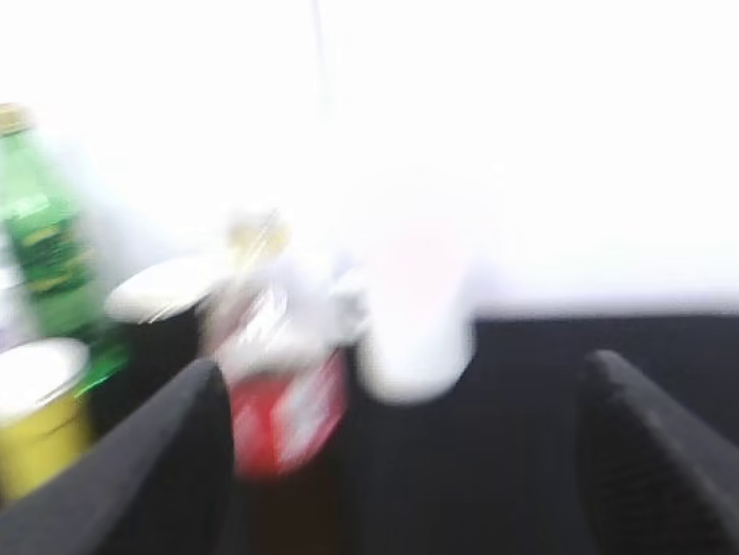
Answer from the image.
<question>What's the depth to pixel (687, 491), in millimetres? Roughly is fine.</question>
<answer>Its depth is about 81 mm.</answer>
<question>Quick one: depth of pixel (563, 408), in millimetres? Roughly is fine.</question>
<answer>591 mm or so.</answer>
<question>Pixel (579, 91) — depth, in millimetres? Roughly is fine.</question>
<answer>The depth is 638 mm.</answer>
